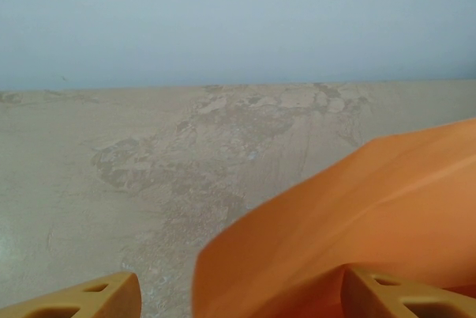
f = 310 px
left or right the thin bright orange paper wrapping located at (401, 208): right
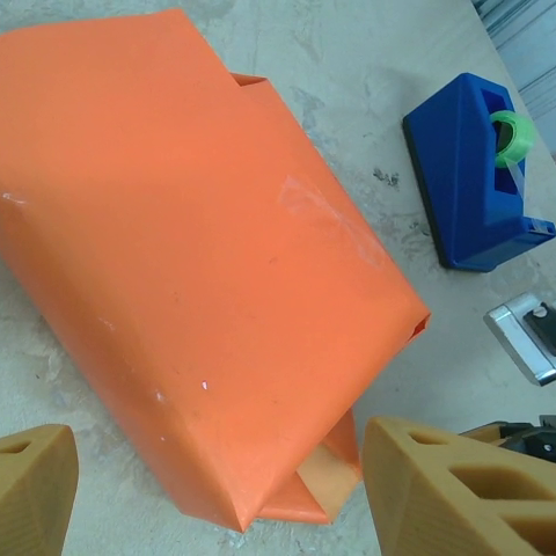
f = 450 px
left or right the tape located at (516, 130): right
